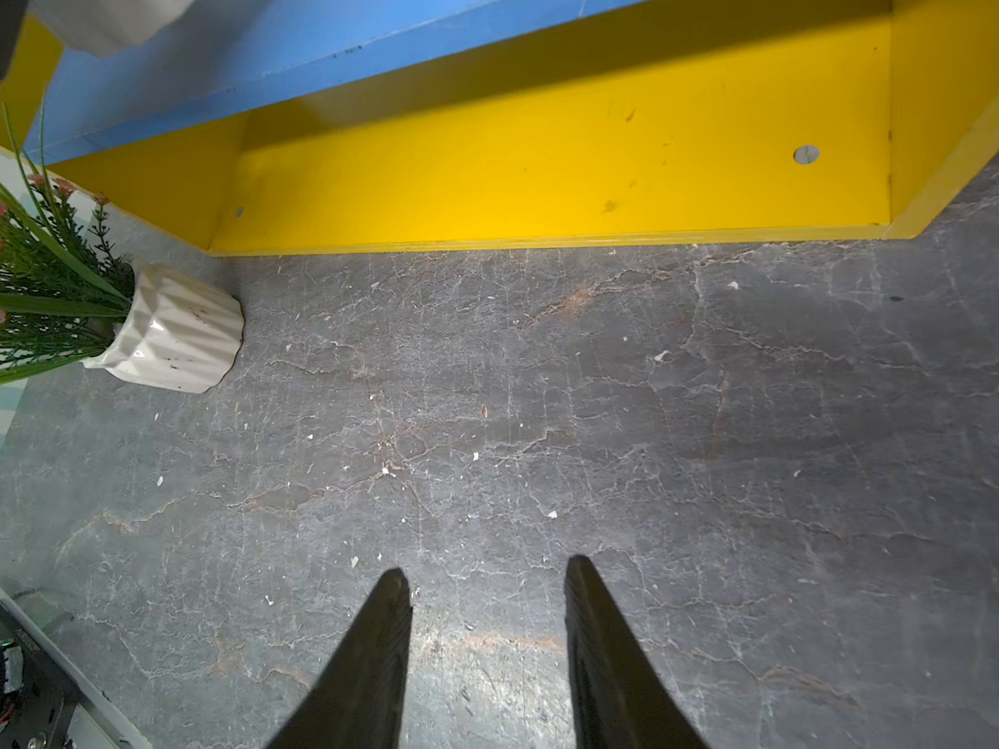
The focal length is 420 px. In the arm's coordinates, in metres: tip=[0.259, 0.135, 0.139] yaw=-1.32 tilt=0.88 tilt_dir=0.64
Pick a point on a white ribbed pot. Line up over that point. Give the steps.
White ribbed pot: at (177, 341)
Where the gripper would land: (589, 556)
Error right in the image ≈ -0.288 m
Error up in the image ≈ 0.133 m
Image right, in the arm's axes = (cos(yaw), sin(yaw)) = (cos(-1.32), sin(-1.32)) = (0.248, -0.969)
Image up, in the arm's axes = (-sin(yaw), cos(yaw)) = (0.969, 0.248)
Move = error right × image right + error up × image up = -0.288 × (0.248, -0.969) + 0.133 × (0.969, 0.248) = (0.057, 0.312) m
New position = tip + move = (0.259, 0.135) + (0.057, 0.312) = (0.316, 0.447) m
Distance to move = √(0.057² + 0.312²) = 0.317 m
Lined up before moving (within 0.02 m)? 0.317 ≥ 0.02, so no
